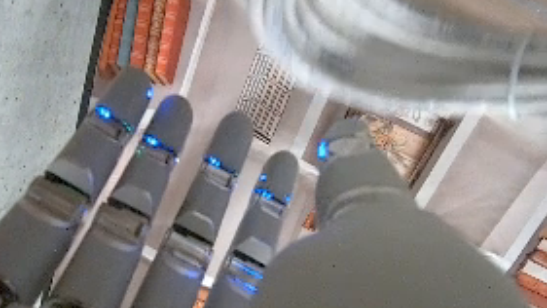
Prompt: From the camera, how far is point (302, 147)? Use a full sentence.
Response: The depth at point (302, 147) is 611 millimeters.

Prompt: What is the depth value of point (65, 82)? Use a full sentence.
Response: Measured from the camera, point (65, 82) is 836 millimeters away.

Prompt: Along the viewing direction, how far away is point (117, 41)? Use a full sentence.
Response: The camera is separated from point (117, 41) by 540 millimeters.

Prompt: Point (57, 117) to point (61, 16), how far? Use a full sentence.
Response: The actual distance between point (57, 117) and point (61, 16) is close to 199 millimeters.

